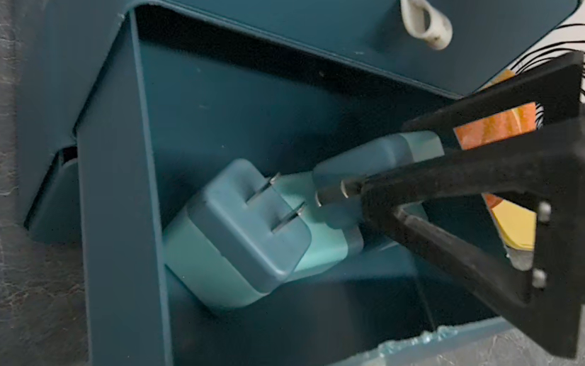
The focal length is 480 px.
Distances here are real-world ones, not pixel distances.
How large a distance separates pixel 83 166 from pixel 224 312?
0.237 feet

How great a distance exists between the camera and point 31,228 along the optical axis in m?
0.236

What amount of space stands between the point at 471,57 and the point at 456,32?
2.6 cm

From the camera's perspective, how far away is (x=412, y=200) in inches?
6.26

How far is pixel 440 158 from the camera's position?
0.152 m

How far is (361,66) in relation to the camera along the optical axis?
202mm

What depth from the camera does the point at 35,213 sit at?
0.227 metres

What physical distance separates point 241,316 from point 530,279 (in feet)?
0.358

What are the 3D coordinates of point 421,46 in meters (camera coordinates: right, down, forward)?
(0.058, -0.057, 0.203)

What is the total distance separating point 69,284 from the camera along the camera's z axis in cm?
24.6

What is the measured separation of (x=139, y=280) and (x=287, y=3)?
0.094 meters

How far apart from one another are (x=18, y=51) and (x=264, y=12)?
188 millimetres

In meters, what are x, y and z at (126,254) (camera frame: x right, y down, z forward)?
(-0.046, 0.018, 0.140)

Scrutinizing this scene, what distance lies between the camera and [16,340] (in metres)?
0.223

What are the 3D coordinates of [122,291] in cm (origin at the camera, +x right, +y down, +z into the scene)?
(-4.7, 2.8, 14.1)

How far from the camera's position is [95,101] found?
0.173m

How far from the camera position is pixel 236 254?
0.165 meters
